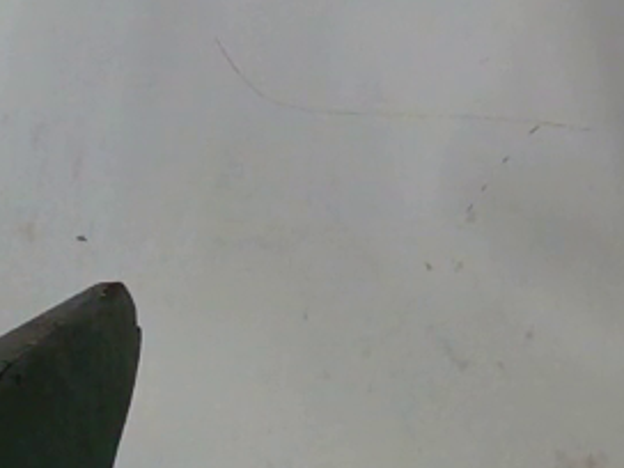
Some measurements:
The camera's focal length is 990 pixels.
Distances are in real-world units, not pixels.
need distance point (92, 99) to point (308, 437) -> 15.9 cm
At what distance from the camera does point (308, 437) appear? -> 37.6 cm
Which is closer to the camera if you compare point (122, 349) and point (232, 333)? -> Point (122, 349)
